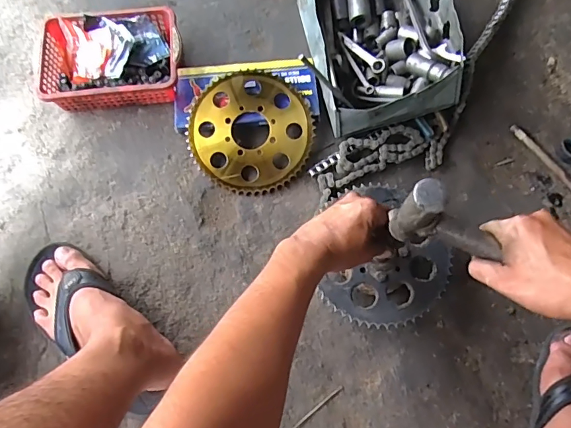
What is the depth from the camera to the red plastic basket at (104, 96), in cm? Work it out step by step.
Edges: (38, 66), (182, 52)
Actual size across the view: about 24.7 cm
Size in pixels = sqrt((182 - 38)^2 + (66 - 52)^2) = 145 px
Focal length: about 440 px
Depth = focal length * actual size / size in pixels = 440 * 24.7 / 145 = 75.0 cm
